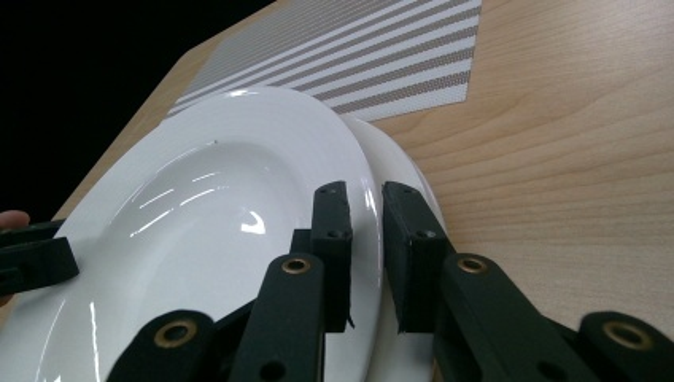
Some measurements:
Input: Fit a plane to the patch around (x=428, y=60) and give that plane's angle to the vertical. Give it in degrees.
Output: 90 deg.
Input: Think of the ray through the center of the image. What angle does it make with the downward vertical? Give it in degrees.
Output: 50 deg.
